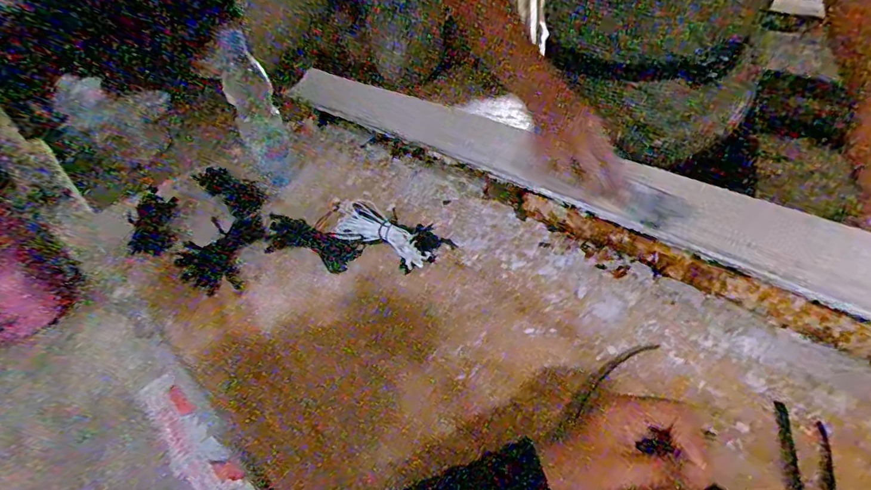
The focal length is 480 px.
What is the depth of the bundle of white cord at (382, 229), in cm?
61.0
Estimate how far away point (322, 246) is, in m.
0.612
